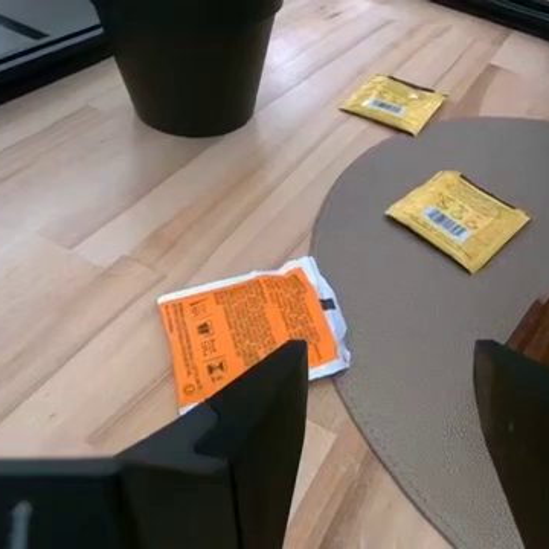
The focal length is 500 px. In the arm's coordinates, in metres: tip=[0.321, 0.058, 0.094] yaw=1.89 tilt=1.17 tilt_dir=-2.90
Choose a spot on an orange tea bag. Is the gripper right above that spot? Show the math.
Orange tea bag: pixel (250, 327)
Going straight down, the gripper lands at: (329, 531)
Error right in the picture ≈ -0.040 m
Error up in the picture ≈ 0.079 m
Picture right, in the arm's axes = (cos(yaw), sin(yaw)) = (cos(1.89), sin(1.89)) = (-0.314, 0.949)
Picture up, in the arm's axes = (-sin(yaw), cos(yaw)) = (-0.949, -0.314)
Move = error right × picture right + error up × picture up = -0.040 × (-0.314, 0.949) + 0.079 × (-0.949, -0.314) = (-0.062, -0.063) m
Target = tip + move = (0.321, 0.058) + (-0.062, -0.063) = (0.259, -0.005) m
Length of the move = √((-0.062)² + (-0.063)²) = 0.088 m
Lined up (within 0.02 m)? 0.088 ≥ 0.02, so no
